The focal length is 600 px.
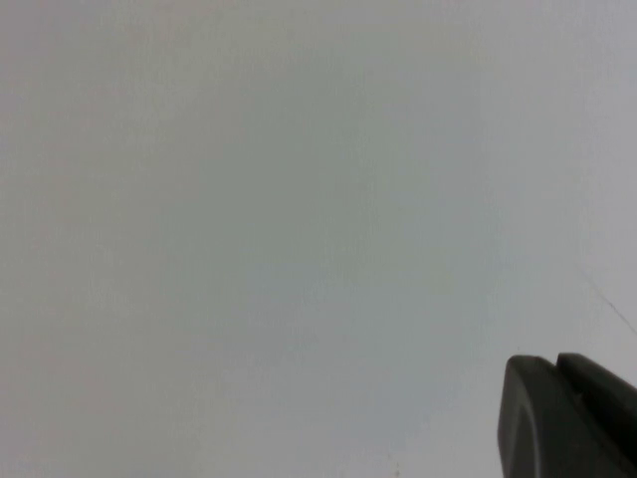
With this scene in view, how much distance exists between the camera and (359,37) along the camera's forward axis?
45.6cm

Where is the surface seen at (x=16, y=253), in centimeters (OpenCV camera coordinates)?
(-23.9, 0.5, 48.6)

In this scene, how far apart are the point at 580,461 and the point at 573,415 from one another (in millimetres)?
12

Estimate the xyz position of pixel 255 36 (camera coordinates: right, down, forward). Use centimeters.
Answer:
(-4.5, -15.8, 45.4)

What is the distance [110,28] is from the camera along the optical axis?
45.1cm

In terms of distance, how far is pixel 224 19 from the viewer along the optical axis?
0.450 meters

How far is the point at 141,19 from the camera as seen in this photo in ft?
1.476

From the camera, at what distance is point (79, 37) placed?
45.2 cm

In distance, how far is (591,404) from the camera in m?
0.093

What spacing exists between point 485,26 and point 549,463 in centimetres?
44.0

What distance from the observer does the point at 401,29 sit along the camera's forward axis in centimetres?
45.5

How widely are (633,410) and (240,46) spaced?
419mm

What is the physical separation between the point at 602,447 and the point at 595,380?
21 mm

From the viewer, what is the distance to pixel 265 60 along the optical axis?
45.8cm

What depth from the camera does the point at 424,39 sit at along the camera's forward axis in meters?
0.458

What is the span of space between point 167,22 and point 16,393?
32.8 cm

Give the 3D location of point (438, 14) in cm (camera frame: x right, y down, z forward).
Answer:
(9.3, -17.4, 45.3)
